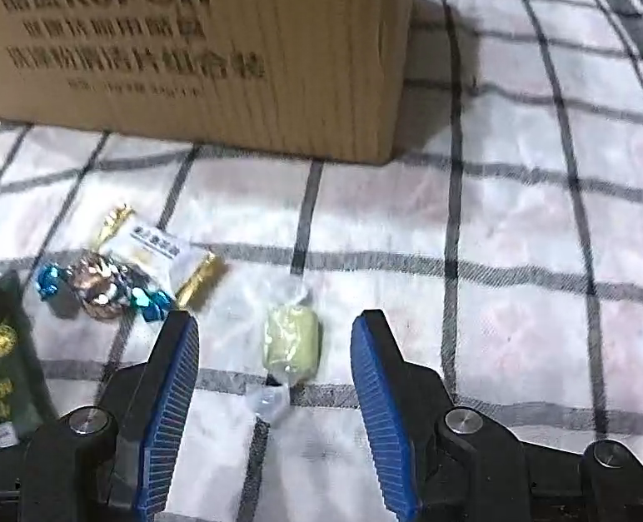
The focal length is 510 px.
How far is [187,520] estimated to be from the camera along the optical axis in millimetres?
150

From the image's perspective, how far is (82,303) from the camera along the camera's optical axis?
0.186 m

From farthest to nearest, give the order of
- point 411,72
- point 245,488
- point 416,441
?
point 411,72, point 245,488, point 416,441

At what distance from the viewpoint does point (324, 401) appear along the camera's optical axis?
0.170 meters

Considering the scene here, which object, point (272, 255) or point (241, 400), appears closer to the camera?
point (241, 400)

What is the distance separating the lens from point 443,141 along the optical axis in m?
0.225

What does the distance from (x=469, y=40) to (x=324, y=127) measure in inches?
4.90

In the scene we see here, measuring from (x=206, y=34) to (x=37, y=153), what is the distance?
0.133 m

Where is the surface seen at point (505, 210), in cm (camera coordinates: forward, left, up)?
(20.4, -7.7, 1.9)

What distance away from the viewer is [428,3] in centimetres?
28.4

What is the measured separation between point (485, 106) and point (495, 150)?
0.095ft

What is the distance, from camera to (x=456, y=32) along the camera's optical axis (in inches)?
10.53

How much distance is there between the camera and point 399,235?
202mm

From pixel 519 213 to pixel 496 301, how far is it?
43mm

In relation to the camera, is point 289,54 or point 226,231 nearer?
point 289,54

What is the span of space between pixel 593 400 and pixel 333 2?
6.39 inches

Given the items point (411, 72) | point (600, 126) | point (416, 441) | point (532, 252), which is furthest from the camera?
point (411, 72)

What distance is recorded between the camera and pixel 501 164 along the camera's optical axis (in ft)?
0.710

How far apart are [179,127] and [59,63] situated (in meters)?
0.065

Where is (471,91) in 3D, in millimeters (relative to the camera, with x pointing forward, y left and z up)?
(241, -77, 83)

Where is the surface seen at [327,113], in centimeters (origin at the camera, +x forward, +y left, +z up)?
(19.4, -0.3, 5.7)

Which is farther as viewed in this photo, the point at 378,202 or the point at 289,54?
the point at 378,202

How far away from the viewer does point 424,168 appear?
21.8cm
